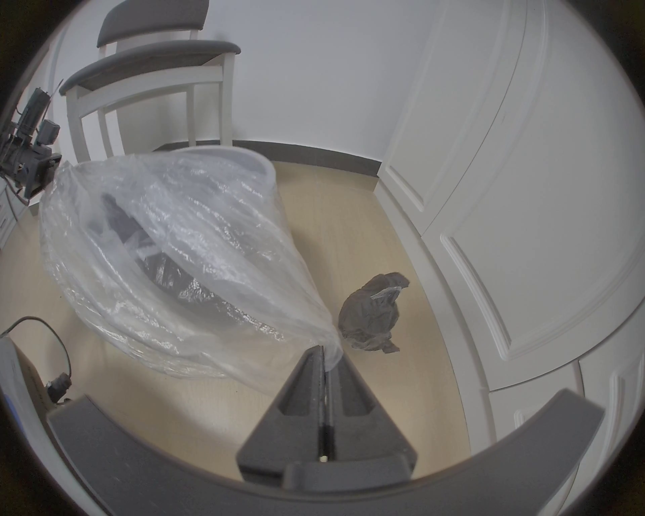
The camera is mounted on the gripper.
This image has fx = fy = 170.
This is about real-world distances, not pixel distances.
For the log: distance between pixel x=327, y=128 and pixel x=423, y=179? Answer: 526 mm
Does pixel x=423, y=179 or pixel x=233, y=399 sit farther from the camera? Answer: pixel x=423, y=179
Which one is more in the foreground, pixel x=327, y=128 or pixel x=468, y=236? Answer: pixel x=468, y=236
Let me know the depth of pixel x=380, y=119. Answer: 657 mm
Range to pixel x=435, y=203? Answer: 380 mm
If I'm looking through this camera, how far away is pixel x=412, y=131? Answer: 445 mm
